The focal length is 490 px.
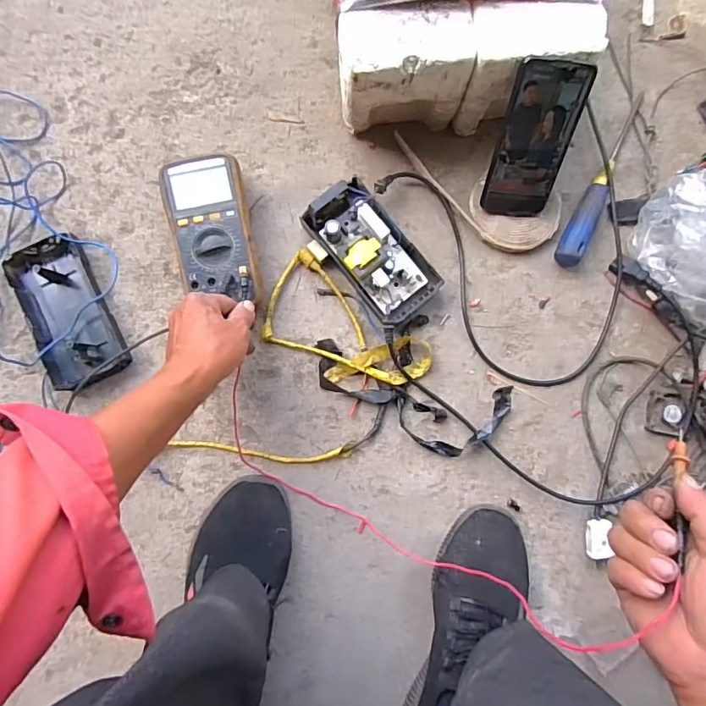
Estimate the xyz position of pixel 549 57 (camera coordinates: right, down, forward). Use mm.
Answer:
(195, -292, 484)

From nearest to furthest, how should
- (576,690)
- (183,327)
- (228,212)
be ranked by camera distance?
(576,690) → (183,327) → (228,212)

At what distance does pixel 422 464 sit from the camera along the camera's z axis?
59.0 cm

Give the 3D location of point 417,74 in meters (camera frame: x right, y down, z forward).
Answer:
(0.066, -0.282, 0.495)

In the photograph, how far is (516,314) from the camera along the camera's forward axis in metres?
0.61

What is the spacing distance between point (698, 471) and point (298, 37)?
74.4cm

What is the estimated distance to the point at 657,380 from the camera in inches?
24.40

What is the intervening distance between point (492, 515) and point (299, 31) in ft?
2.10

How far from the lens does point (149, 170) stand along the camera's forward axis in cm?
59.6

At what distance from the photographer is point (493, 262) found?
0.62 m

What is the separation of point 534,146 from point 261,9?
15.16 inches

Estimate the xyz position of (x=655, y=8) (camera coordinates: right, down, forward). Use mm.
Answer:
(394, -448, 635)

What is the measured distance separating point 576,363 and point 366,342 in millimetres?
265

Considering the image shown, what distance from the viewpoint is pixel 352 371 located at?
584 mm

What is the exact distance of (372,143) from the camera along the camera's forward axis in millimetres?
613

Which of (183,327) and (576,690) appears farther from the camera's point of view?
(183,327)

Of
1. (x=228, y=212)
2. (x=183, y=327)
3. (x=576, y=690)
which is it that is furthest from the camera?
(x=228, y=212)

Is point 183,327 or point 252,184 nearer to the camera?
point 183,327

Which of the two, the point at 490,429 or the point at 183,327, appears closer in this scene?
the point at 183,327

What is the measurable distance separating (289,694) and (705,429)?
23.08 inches

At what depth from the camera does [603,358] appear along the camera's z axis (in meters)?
0.61

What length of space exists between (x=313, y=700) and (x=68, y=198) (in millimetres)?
658

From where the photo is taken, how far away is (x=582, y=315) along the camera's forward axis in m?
0.62
